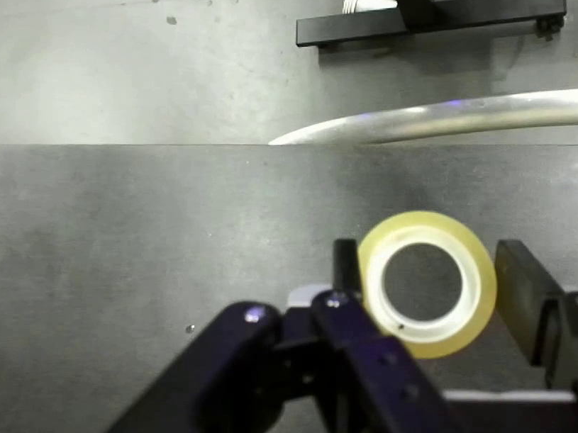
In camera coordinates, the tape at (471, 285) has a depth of 0.165 m.
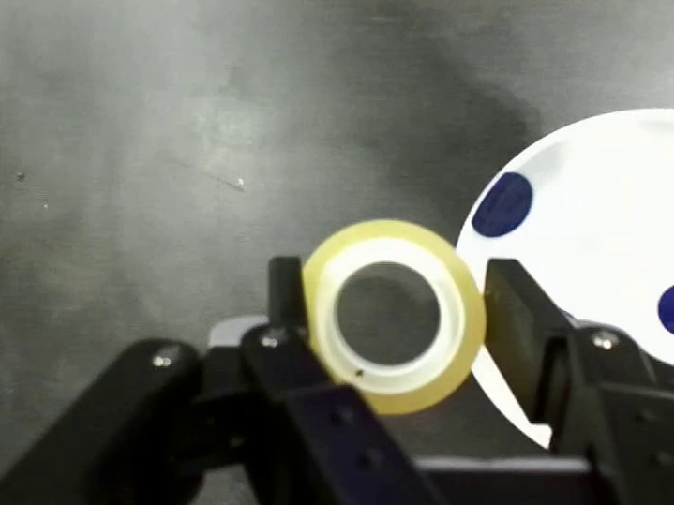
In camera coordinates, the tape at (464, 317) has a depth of 0.168 m.
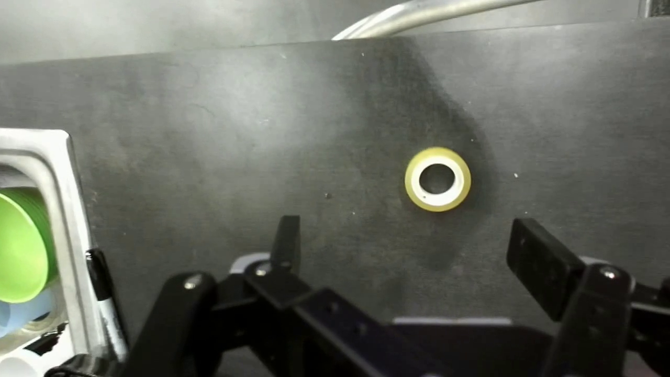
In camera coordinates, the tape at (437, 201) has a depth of 0.282 m.
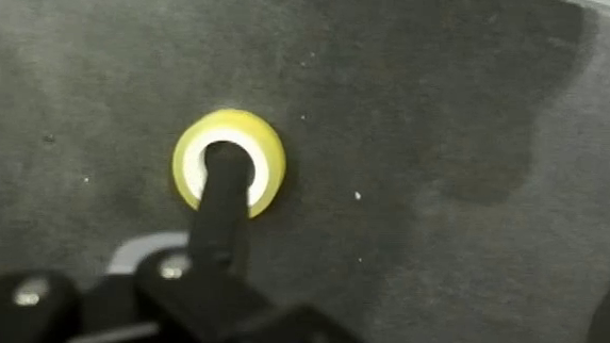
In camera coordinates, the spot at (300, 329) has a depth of 0.094 m.
